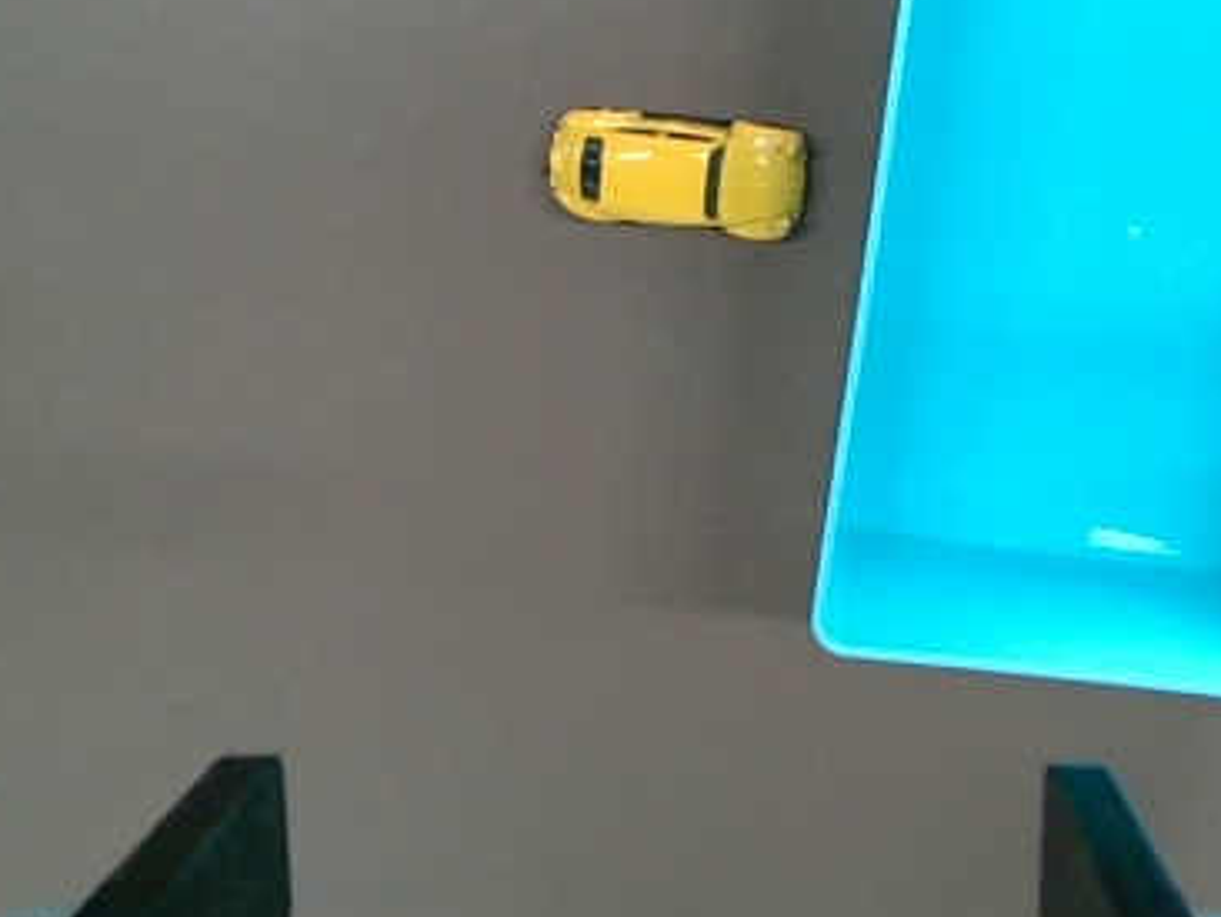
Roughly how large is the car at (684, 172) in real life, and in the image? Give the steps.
Actual size ≈ 10.7 cm
Edge pixels: (548, 156), (806, 187)
Size in pixels = √((806 - 548)² + (187 - 156)²) = 260 px
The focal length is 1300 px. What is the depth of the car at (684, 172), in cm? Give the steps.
Distance = focal length × actual size / size in pixels = 1300 × 10.7 / 260 = 53.5 cm
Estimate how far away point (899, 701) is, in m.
0.607
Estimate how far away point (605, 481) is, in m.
0.583
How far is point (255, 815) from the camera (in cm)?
14.1
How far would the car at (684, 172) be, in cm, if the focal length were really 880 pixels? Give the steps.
Distance = focal length × actual size / size in pixels = 880 × 10.7 / 260 = 36.2 cm
